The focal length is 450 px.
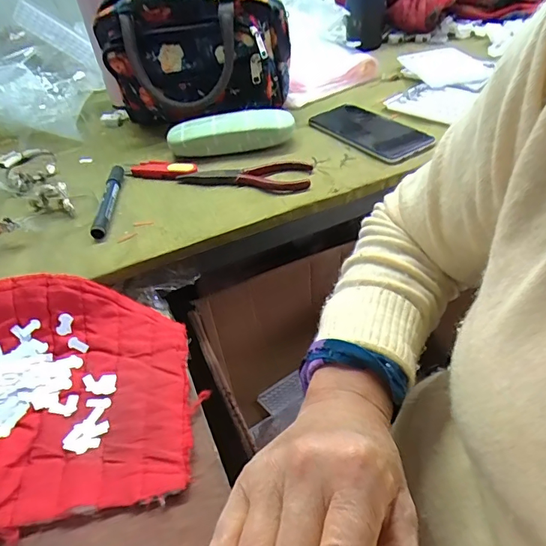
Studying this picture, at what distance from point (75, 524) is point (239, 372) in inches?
23.02

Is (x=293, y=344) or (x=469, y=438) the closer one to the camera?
(x=469, y=438)

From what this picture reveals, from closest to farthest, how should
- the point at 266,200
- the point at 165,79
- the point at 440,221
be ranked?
the point at 440,221
the point at 266,200
the point at 165,79

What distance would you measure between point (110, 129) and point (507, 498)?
67.2cm

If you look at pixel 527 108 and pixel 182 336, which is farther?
pixel 182 336

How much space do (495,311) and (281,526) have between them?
0.504ft

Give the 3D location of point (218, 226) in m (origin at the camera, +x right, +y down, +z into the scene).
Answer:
(-0.054, -0.047, 0.448)

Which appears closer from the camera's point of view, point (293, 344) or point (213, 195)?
point (213, 195)

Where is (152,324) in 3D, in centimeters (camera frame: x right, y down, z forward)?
(-10.8, 4.7, 40.2)

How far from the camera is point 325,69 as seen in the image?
963mm

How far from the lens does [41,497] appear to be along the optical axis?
299 millimetres

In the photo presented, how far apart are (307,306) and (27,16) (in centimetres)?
69.5

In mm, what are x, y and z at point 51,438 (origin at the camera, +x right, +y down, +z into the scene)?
(-163, 122, 329)

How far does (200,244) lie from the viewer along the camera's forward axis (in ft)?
1.440

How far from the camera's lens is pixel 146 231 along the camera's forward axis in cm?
45.5

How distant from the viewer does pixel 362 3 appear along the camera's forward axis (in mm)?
793

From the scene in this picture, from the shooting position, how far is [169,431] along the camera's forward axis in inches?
12.94

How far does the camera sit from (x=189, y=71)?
587 millimetres

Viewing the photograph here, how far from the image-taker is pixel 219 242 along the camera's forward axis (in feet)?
1.460

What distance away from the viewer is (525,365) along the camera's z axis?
21.6cm

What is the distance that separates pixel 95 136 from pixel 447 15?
2.221 ft

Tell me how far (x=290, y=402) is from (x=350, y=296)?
70.2cm

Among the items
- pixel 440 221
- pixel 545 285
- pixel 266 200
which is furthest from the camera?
pixel 266 200
